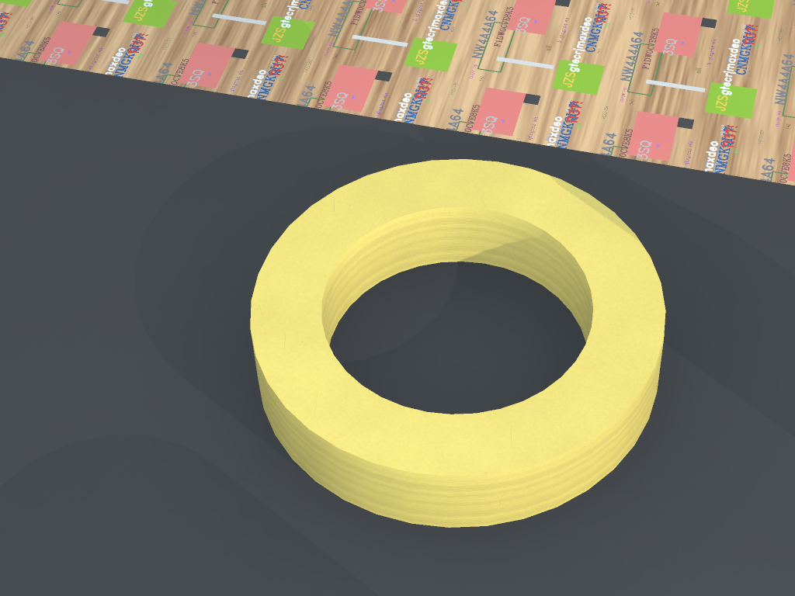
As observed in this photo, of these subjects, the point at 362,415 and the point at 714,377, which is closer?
the point at 362,415

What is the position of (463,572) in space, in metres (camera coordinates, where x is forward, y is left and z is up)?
(0.460, -0.017, -0.072)

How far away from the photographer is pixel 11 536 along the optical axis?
472 millimetres

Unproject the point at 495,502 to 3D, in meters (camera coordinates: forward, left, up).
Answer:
(0.461, -0.026, -0.054)

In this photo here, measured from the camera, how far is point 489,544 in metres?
0.465

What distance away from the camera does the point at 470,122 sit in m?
1.701

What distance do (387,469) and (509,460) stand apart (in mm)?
32

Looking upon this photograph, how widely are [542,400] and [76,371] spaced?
0.139m

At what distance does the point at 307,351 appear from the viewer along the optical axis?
0.479m

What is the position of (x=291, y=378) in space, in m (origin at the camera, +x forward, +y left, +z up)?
(0.474, 0.029, -0.022)

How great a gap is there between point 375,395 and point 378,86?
129.2 cm

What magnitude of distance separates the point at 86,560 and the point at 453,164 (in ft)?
0.525

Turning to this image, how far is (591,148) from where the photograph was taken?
167.1 centimetres

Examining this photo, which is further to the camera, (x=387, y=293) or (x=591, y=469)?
(x=387, y=293)

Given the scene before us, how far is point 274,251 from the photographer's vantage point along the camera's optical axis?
0.504m

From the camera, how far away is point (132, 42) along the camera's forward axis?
1.795 meters

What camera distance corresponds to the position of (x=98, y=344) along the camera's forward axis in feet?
1.689

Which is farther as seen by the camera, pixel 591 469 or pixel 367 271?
pixel 367 271

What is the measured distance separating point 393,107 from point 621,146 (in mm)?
227

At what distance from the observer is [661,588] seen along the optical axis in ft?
1.492

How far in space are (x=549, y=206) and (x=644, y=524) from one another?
101 mm
